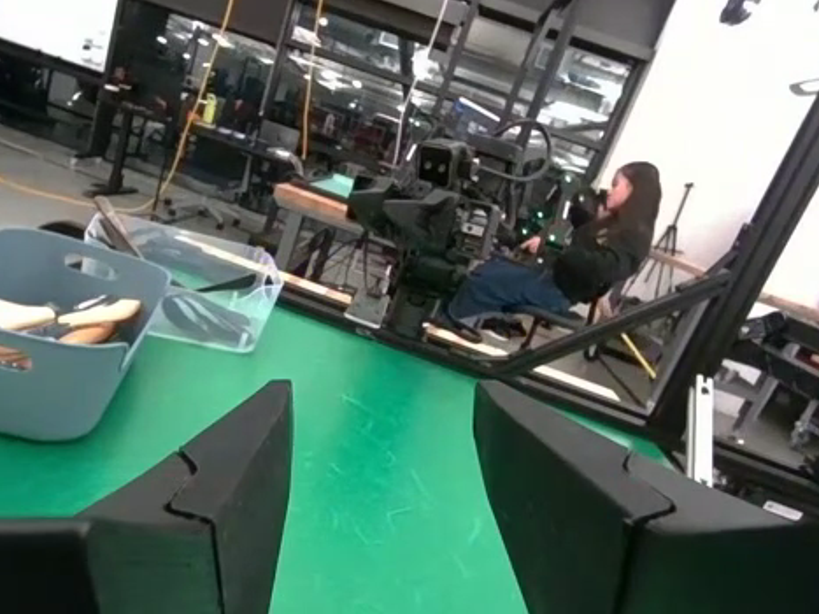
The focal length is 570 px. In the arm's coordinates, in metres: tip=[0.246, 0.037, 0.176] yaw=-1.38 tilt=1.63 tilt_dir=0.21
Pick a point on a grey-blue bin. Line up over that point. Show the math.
Grey-blue bin: pixel (39, 404)
Where the gripper would land: below the image
Offset right in the image ≈ -0.141 m
Offset up in the image ≈ 0.199 m
Image right, in the arm's axes = (cos(yaw), sin(yaw)) = (cos(-1.38), sin(-1.38)) = (0.190, -0.982)
Image up, in the arm's axes = (-sin(yaw), cos(yaw)) = (0.982, 0.190)
Move = offset right * image right + offset up * image up = -0.141 * (0.190, -0.982) + 0.199 * (0.982, 0.190) = (0.169, 0.176) m
Target = tip + move = (0.246, 0.037) + (0.169, 0.176) = (0.415, 0.213) m
Length of the move = sqrt(0.169^2 + 0.176^2) = 0.244 m
Lined up to begin with (within 0.02 m)? 0.244 >= 0.02, so no
